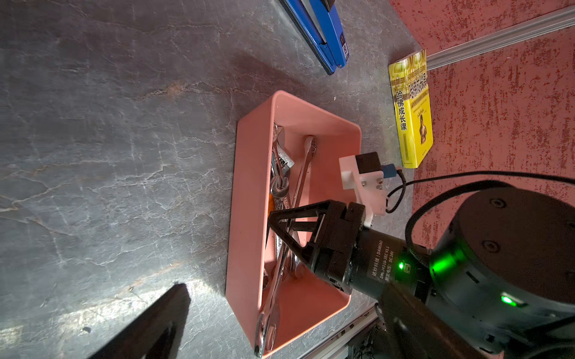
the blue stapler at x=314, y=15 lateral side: Right.
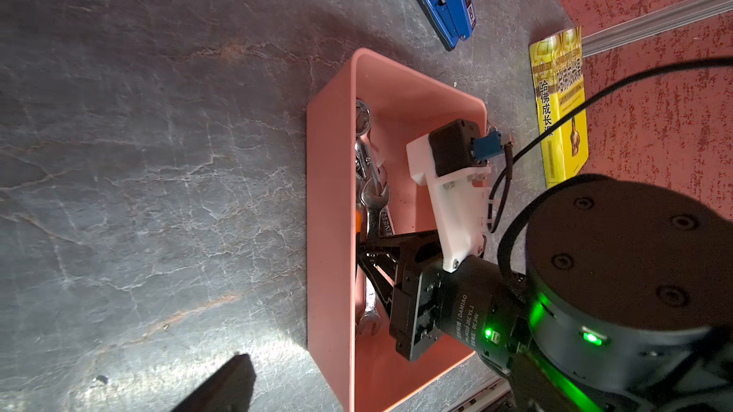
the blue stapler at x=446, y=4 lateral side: Right.
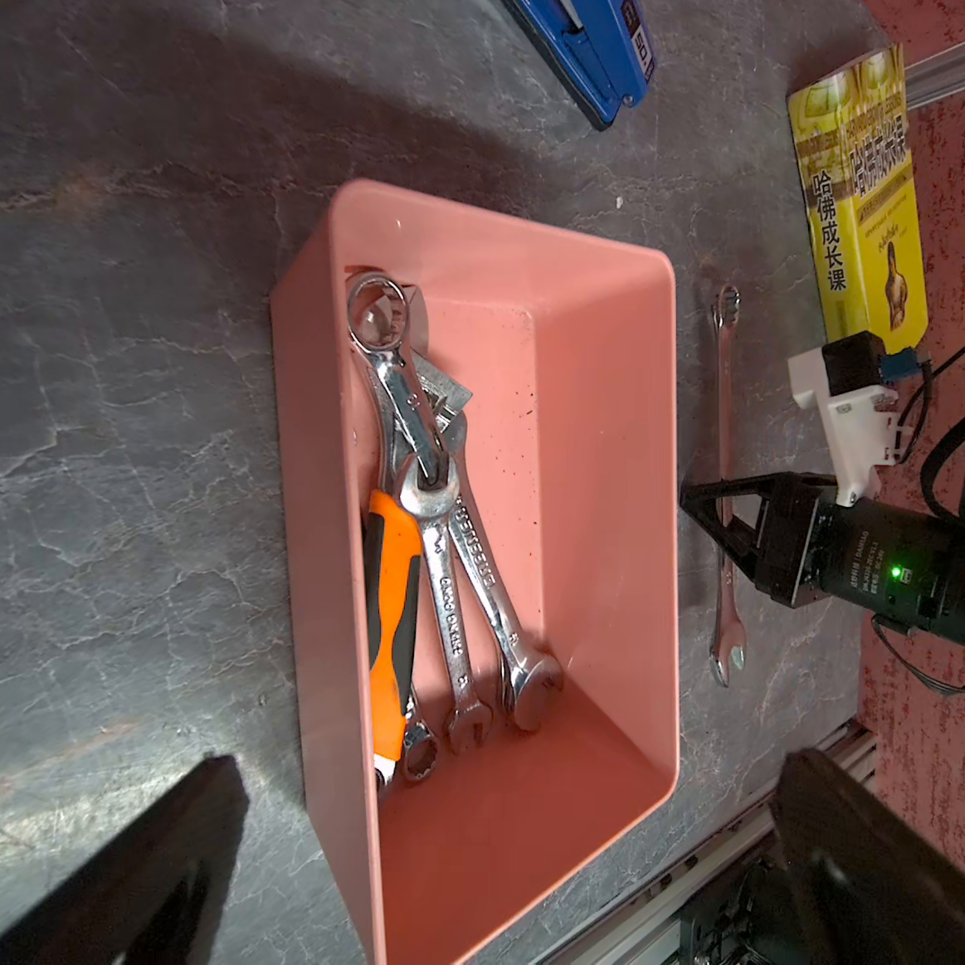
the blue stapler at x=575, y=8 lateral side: Right.
